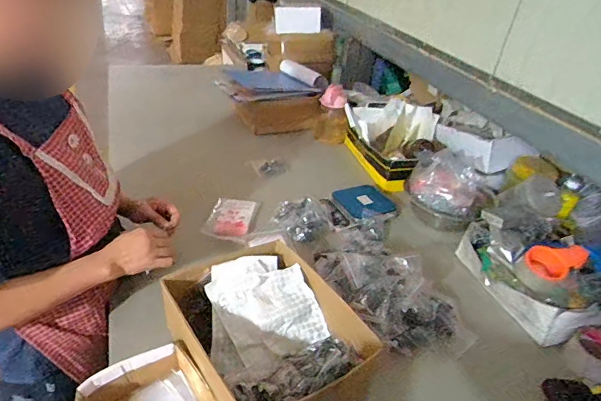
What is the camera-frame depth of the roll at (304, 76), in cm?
163.2
